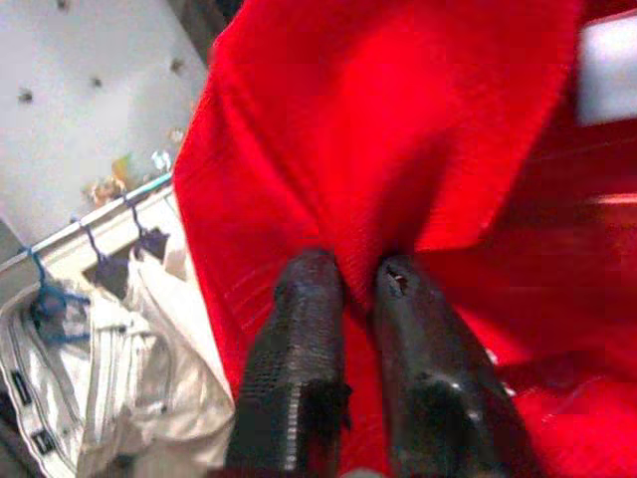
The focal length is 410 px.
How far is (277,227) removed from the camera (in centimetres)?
10.7

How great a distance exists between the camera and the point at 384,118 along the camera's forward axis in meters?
0.083

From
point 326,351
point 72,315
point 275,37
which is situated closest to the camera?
point 326,351

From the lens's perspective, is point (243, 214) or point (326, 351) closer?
point (326, 351)

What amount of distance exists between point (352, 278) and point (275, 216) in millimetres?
31

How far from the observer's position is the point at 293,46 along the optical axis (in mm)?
86

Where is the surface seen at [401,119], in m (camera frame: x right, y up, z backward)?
(0.017, 0.024, -0.081)

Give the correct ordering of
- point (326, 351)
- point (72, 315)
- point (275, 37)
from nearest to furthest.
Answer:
point (326, 351) < point (275, 37) < point (72, 315)

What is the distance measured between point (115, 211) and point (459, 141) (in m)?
0.703

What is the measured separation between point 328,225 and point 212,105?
0.041 meters

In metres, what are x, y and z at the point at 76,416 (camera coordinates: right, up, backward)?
(-0.396, -0.292, -0.656)

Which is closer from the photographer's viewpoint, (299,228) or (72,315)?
(299,228)

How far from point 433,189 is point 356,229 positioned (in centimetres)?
1.9

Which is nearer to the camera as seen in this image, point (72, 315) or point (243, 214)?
point (243, 214)

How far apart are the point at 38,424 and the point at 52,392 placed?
0.049 metres

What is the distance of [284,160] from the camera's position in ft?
0.323

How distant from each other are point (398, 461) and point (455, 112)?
6.3 cm

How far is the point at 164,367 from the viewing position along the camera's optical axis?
601 mm

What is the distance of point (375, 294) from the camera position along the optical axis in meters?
0.081

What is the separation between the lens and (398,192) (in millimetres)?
83

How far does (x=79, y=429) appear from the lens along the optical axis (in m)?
0.643

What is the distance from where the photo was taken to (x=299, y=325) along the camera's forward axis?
6.5 centimetres

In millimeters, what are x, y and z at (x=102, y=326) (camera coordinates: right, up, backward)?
(-303, -123, -562)
